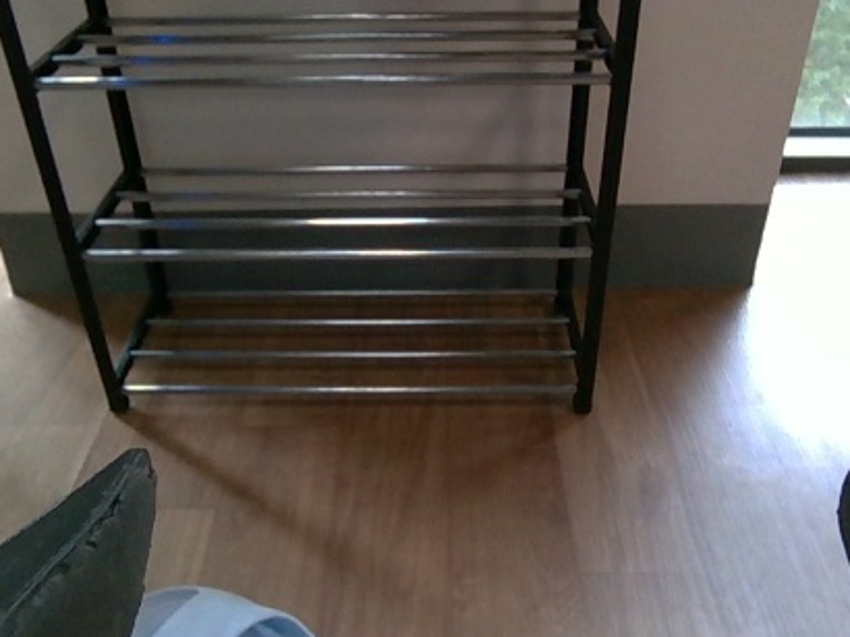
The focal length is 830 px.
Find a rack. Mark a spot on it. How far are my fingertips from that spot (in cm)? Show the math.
Where the fingertips would meet: at (496, 479), depth ≈ 10.0 cm
Rack: at (498, 320), depth ≈ 98.6 cm
Ahead = object depth - fingertip depth = 98.6 - 10.0 = 88.6 cm
Right of the fingertips ≈ 7.2 cm
Down from the fingertips ≈ 1.0 cm
Straight-line distance = √(ahead² + right² + down²) = √(88.6² + 7.2² + 1.0²) = 88.9 cm
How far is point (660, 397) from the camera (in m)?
0.888
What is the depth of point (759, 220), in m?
1.043
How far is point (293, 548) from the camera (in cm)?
72.6
